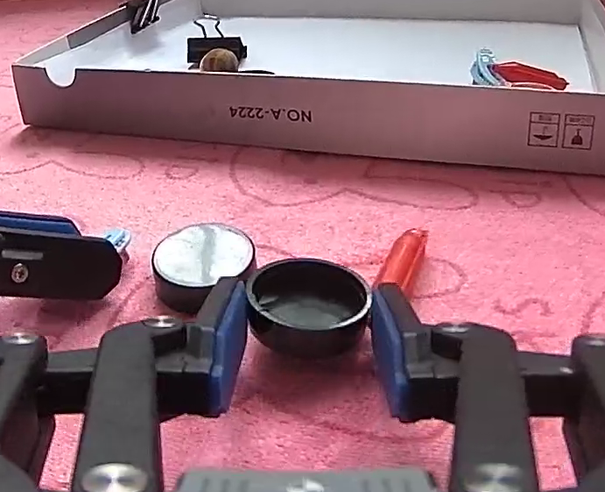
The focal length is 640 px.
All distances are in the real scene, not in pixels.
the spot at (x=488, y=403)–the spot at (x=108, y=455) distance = 45 mm
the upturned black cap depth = 166 mm
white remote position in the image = no white remote in this image
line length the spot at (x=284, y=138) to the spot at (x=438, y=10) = 228 mm
